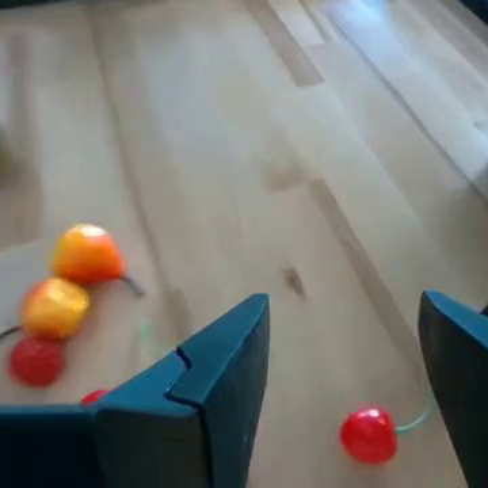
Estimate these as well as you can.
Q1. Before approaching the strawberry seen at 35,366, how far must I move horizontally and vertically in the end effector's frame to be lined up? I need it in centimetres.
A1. left 14.2 centimetres and down 7.3 centimetres

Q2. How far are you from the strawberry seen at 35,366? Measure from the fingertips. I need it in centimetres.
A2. 17.8 centimetres

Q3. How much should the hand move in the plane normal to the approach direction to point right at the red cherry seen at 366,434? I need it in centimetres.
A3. right 1.3 centimetres and down 9.0 centimetres

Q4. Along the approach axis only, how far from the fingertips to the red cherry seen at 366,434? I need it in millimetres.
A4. 54 millimetres

